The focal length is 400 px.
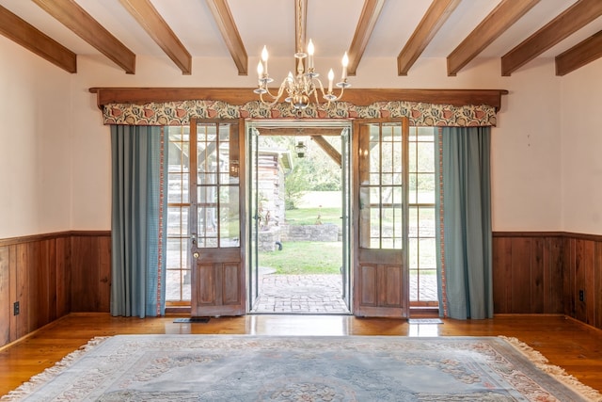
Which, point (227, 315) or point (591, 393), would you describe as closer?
point (591, 393)

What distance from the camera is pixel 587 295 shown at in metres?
4.28

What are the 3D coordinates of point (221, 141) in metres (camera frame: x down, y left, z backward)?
(-0.68, 0.91, -4.63)

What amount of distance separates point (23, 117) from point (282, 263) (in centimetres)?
555

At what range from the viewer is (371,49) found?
448cm

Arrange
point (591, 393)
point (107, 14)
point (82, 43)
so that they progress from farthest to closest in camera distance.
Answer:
point (82, 43) → point (107, 14) → point (591, 393)

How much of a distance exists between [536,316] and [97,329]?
4820 millimetres

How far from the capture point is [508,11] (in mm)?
3340

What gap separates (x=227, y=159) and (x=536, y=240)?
3.68m

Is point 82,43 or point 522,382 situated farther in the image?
point 82,43

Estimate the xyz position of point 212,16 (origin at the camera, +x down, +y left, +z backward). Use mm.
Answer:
(-1665, 803, -3654)

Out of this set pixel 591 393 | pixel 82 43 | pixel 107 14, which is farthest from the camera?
pixel 82 43

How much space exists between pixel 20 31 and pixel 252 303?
12.1 ft

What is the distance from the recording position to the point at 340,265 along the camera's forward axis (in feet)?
27.5

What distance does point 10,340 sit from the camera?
374 centimetres

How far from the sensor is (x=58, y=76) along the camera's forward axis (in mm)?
4449

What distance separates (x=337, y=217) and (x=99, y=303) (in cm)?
823

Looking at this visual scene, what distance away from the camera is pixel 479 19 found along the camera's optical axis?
3.71m

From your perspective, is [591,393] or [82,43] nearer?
[591,393]

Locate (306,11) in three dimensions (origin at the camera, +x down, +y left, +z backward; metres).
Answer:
(-1.63, -0.04, -3.48)

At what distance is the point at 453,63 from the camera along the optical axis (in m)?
4.53

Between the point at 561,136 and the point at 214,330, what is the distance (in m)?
4.43

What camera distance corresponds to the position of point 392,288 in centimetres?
457
